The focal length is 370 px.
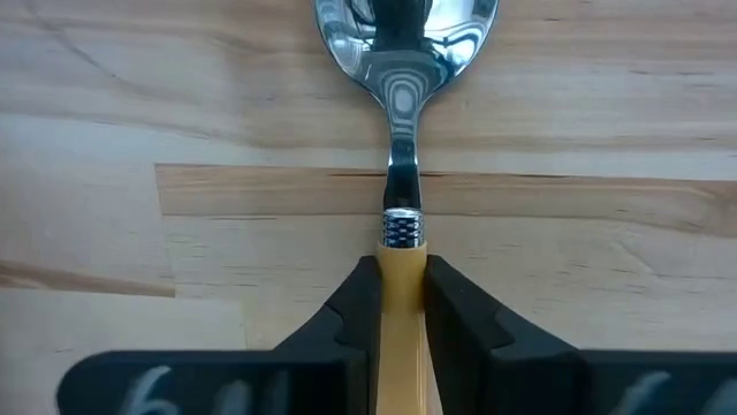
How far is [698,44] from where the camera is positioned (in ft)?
0.281

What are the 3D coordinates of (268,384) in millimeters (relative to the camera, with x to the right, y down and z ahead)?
(-10, 17, 36)

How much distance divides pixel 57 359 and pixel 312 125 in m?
0.134

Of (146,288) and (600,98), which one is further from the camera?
(146,288)

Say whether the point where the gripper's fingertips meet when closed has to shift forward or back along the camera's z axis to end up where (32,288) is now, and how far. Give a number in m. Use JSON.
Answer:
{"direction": "forward", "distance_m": 0.019}

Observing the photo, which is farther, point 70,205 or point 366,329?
point 70,205

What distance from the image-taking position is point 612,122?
0.304 ft

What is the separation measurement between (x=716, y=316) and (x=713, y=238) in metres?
0.025

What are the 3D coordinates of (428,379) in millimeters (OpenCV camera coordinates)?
(19, 54, 119)

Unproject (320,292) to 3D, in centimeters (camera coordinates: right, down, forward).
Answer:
(-1.6, 2.5, 11.7)

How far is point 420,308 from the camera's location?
9.6 centimetres

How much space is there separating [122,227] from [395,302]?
3.52 inches

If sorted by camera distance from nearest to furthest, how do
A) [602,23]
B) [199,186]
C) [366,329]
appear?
1. [366,329]
2. [602,23]
3. [199,186]

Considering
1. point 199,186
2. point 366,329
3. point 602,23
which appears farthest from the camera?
point 199,186

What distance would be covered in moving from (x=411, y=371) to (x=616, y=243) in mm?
66

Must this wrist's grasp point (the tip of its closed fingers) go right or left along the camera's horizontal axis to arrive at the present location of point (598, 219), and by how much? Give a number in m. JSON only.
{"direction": "right", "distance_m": 0.052}

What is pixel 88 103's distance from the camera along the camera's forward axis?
4.13 inches

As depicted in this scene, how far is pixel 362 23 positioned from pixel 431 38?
16mm

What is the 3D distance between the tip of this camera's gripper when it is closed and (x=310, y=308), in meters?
0.033

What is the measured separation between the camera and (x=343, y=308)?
7.3cm

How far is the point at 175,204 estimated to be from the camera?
0.369 ft

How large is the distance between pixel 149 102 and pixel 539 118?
0.105m

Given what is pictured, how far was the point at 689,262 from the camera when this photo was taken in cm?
10.2

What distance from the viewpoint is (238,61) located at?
97 millimetres

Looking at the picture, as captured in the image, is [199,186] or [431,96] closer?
[431,96]

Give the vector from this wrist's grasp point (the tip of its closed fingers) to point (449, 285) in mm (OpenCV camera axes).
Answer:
(8, -2, -24)

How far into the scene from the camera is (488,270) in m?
0.109
